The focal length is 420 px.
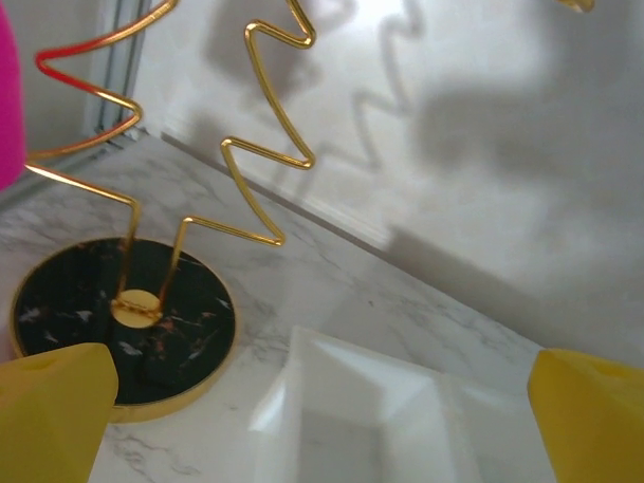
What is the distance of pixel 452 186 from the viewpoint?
19.20 inches

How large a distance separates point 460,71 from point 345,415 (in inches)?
13.63

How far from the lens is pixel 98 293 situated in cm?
30.1

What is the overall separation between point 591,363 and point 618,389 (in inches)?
0.45

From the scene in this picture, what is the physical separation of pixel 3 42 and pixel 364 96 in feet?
1.15

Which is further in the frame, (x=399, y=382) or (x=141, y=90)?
(x=141, y=90)

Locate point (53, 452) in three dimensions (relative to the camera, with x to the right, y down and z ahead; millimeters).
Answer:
(-49, 39, 75)

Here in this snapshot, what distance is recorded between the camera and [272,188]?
1.795ft

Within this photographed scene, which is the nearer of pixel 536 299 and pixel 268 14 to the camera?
pixel 268 14

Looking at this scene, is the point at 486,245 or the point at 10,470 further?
the point at 486,245

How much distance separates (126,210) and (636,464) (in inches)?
16.57

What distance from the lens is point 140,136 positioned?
0.51 m

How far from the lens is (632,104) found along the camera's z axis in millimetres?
396

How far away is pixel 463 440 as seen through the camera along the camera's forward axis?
0.899 feet

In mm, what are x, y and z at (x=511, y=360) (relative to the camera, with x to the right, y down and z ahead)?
(229, 144, 500)

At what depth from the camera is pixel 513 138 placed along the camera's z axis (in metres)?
0.44

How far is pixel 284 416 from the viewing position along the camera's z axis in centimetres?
23.3

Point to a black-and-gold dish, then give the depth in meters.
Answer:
[120,315], 0.294 meters
